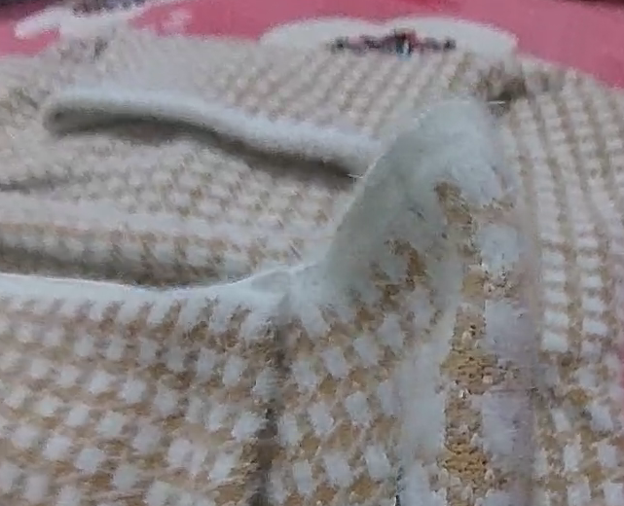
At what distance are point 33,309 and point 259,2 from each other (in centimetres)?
42.2

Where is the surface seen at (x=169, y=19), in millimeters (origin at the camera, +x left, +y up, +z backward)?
(142, 218, -526)

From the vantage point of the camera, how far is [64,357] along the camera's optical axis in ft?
0.614

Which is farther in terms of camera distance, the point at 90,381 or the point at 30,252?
the point at 30,252

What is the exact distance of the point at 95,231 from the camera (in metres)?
0.224

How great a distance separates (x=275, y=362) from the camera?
17.2 centimetres

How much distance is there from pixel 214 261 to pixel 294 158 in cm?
7.7

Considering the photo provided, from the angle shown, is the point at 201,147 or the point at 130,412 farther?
the point at 201,147

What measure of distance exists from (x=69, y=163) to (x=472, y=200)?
8.97 inches

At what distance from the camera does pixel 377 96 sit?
0.283 m

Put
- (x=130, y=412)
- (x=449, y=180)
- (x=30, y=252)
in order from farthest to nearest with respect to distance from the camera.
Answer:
(x=30, y=252) → (x=130, y=412) → (x=449, y=180)

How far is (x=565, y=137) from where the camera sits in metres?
0.266

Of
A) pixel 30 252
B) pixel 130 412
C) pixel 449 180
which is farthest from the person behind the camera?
pixel 30 252

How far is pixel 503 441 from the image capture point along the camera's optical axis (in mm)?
90

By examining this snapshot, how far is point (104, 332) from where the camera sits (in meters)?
0.192

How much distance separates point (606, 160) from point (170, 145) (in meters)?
0.201

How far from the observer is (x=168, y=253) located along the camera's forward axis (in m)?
0.209

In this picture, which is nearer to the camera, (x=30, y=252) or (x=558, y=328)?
(x=558, y=328)

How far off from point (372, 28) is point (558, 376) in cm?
37.3

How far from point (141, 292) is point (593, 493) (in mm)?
156

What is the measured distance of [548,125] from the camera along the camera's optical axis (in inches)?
10.83

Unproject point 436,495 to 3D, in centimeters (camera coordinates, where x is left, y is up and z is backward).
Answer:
(-1.9, -3.8, -8.8)

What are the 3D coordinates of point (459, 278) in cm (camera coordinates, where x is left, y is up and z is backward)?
(-2.7, -0.5, -10.9)
